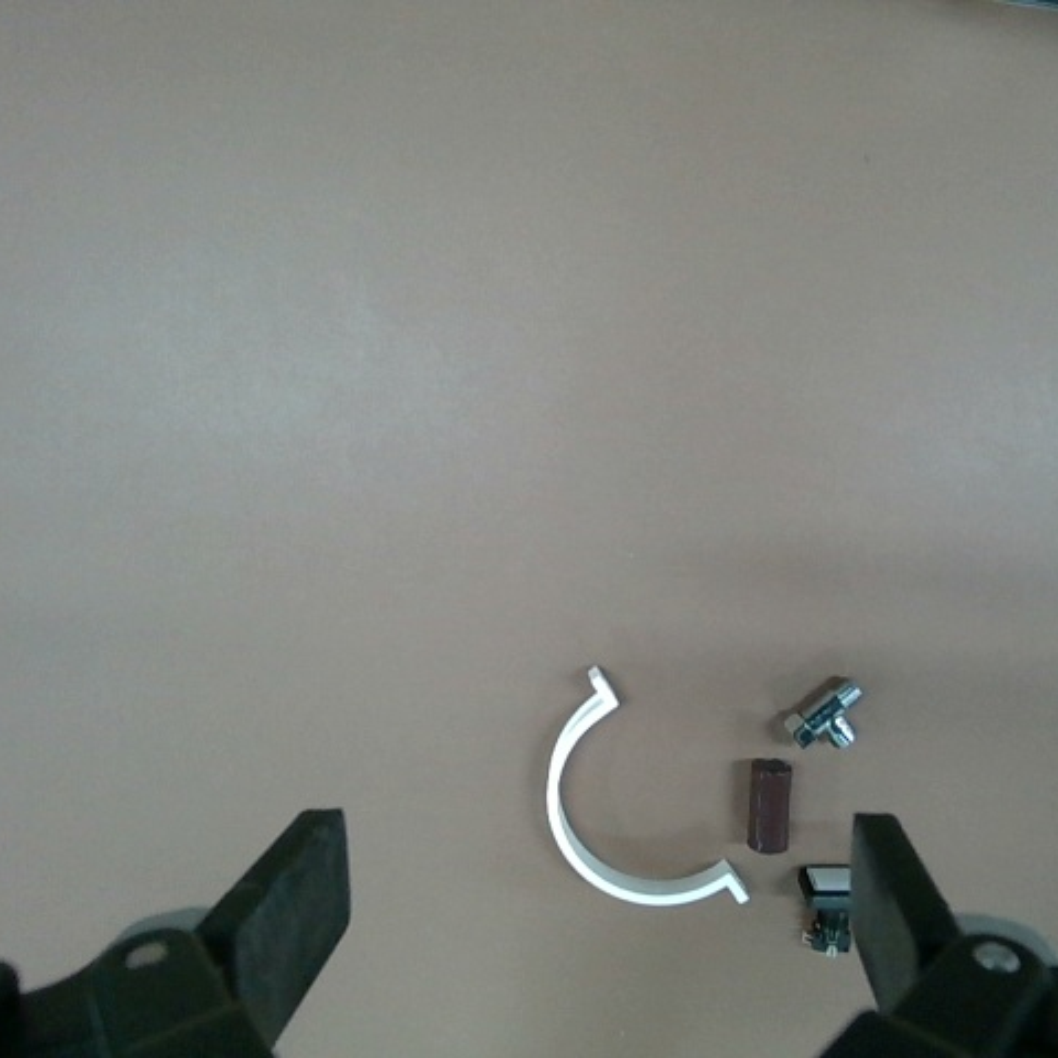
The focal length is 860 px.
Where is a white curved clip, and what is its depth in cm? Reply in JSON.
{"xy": [638, 891], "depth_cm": 60.1}
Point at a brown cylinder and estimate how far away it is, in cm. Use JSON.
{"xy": [770, 776], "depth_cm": 59.6}
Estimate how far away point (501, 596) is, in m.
0.590
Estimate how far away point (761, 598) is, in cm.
60.7
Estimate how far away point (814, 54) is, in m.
0.573
